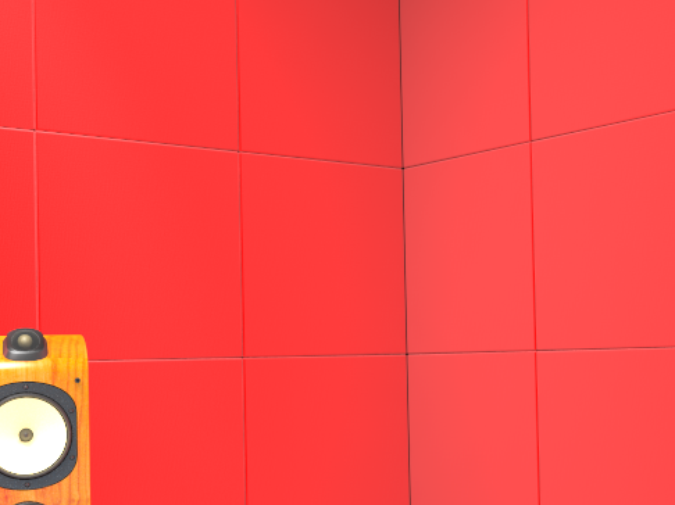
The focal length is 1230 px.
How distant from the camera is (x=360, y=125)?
128 inches

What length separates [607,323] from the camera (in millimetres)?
2693

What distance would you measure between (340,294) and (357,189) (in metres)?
0.28

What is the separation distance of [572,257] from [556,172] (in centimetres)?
21

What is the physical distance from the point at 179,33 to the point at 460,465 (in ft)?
4.11

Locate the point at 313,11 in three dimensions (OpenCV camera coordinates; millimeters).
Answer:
(-58, -611, 3208)

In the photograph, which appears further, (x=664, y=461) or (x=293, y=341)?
(x=293, y=341)

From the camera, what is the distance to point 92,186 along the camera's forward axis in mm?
2828

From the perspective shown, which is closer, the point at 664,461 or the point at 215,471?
the point at 664,461

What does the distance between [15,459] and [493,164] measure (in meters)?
1.41

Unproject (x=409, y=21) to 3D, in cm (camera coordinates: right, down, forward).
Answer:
(19, -62, 333)

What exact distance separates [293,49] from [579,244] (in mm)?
908

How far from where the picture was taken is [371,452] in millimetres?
3196

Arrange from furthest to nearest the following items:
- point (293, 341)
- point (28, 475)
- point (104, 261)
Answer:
1. point (293, 341)
2. point (104, 261)
3. point (28, 475)

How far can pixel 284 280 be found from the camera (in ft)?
10.1

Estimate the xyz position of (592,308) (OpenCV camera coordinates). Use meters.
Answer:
(0.57, 0.13, 2.73)

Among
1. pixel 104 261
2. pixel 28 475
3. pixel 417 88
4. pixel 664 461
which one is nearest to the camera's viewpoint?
pixel 28 475

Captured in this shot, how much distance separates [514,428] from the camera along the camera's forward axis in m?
2.93

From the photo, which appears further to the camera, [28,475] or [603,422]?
[603,422]

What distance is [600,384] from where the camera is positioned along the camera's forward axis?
270cm

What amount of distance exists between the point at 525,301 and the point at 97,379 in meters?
1.00

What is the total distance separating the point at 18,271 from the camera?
107 inches

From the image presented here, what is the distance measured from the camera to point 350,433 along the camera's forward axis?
3.16 meters
